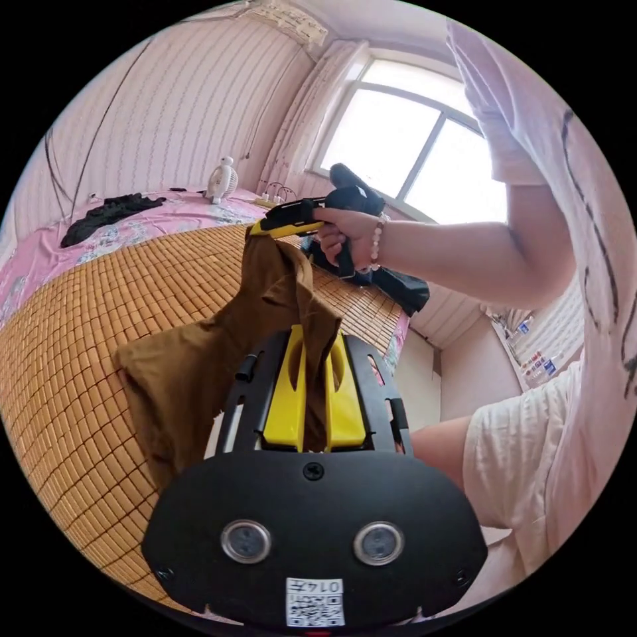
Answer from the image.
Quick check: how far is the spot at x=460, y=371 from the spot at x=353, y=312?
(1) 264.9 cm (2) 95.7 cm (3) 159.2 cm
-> (3)
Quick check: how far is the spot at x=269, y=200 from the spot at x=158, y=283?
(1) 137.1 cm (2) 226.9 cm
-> (1)
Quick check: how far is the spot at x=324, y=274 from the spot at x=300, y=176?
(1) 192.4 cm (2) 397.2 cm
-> (1)
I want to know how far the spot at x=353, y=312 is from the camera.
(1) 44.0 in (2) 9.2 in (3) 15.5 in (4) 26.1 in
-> (4)
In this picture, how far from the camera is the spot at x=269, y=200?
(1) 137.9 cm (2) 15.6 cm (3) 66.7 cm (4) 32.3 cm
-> (1)
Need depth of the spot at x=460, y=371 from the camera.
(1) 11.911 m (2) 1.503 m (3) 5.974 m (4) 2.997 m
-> (2)
